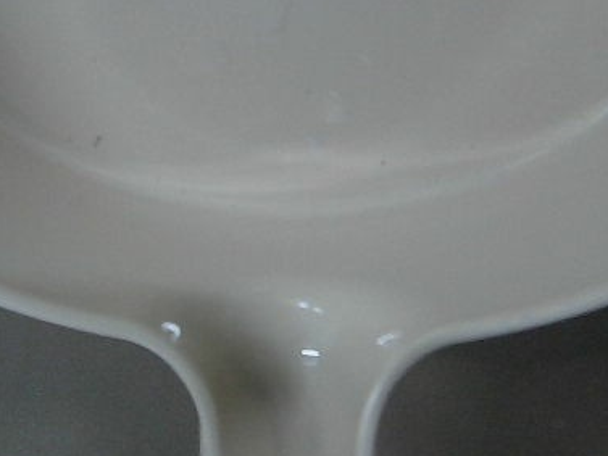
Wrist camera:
* **the surface at (255, 339) distance from viewpoint (centimeters):** 16.4
* **depth reading for the surface at (358, 234) (centimeters):** 17.7
* **depth to the surface at (181, 102) (centimeters):** 18.4
* **distance from camera to the surface at (165, 10) (centimeters):** 18.1
